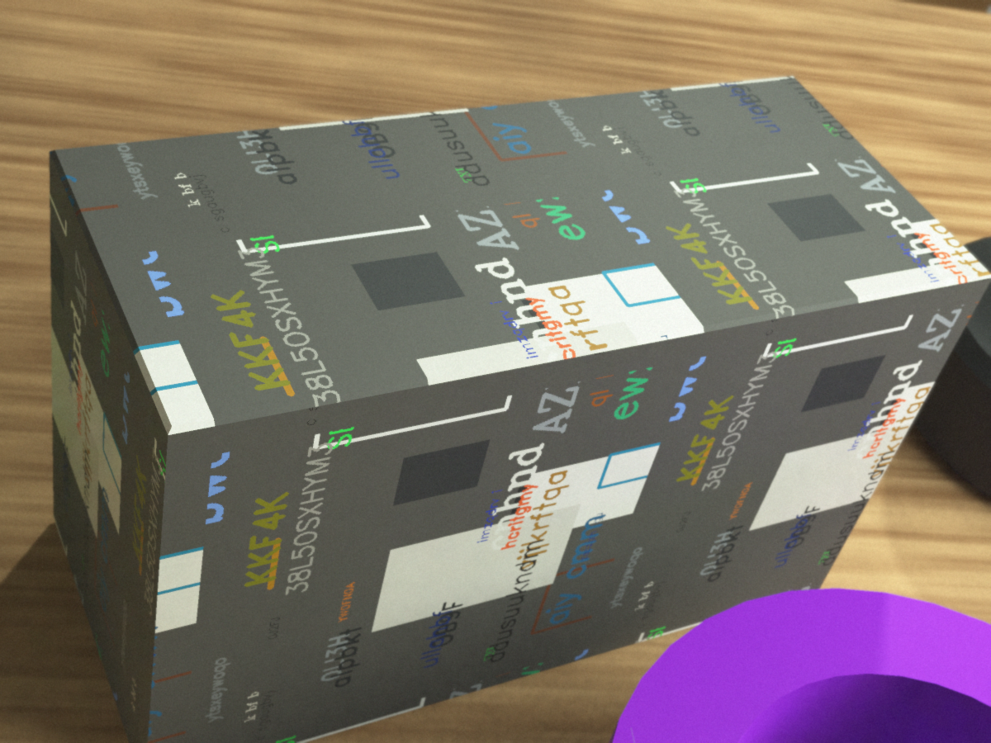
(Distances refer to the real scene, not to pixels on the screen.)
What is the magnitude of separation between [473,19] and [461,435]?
30.1cm

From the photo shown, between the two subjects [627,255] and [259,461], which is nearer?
[259,461]

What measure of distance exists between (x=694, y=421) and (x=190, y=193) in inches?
3.92

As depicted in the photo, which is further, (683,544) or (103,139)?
(103,139)

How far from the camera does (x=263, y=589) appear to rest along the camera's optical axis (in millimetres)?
245

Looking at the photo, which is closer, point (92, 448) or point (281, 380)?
point (281, 380)

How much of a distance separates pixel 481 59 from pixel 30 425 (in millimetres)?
221

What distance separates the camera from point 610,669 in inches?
12.44

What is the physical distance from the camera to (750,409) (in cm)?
27.4

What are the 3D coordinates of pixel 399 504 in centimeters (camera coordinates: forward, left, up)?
(24.6, 1.6, -2.2)

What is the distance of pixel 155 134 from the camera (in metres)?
0.424

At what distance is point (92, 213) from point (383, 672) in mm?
104

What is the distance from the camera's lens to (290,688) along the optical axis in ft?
0.890

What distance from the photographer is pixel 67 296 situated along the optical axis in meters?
0.259

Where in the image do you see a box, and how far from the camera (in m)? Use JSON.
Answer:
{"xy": [471, 390], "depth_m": 0.233}

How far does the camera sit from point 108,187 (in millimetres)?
246

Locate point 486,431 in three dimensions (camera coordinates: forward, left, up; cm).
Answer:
(24.2, 0.1, -1.0)

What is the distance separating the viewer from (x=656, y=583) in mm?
306
